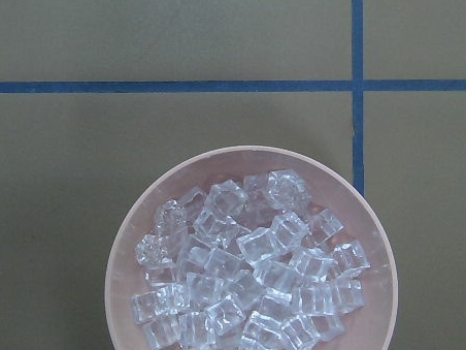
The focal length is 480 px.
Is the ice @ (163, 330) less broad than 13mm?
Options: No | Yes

No

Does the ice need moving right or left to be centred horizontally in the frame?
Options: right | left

right

